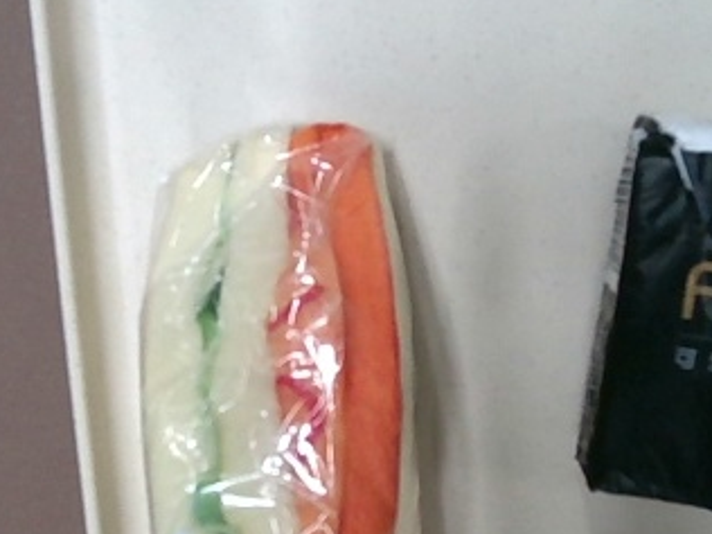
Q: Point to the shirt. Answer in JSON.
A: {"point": null}
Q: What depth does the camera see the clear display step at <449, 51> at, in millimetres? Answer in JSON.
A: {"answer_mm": null}
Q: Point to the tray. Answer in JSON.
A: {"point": [510, 32]}
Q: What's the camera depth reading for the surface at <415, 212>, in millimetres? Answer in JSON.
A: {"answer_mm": 193}
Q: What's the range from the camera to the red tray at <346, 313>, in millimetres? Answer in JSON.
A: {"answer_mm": null}
